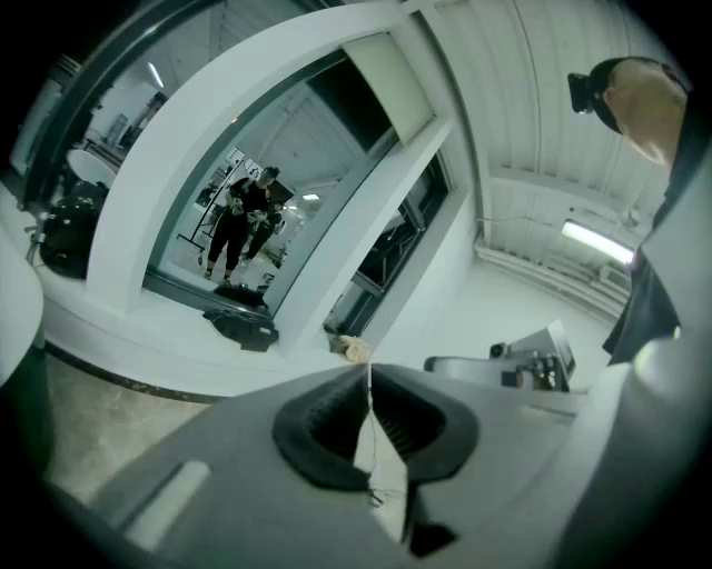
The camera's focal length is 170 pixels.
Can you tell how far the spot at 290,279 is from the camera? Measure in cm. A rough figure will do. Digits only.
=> 106
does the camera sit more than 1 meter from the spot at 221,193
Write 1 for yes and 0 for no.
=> 1
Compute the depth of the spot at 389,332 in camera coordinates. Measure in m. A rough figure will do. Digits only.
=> 1.45
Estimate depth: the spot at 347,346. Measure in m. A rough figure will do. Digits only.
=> 1.31
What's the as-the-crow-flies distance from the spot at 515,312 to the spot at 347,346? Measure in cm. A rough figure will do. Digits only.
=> 248
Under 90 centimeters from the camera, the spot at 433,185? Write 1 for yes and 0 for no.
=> 0
